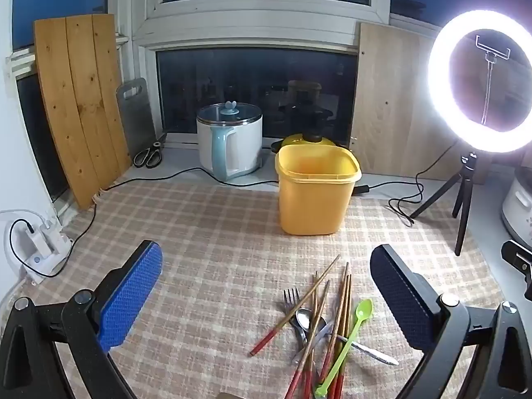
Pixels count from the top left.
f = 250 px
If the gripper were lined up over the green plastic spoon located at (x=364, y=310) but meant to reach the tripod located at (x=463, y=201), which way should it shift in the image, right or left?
Right

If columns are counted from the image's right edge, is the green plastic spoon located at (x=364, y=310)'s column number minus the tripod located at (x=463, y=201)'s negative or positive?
Positive

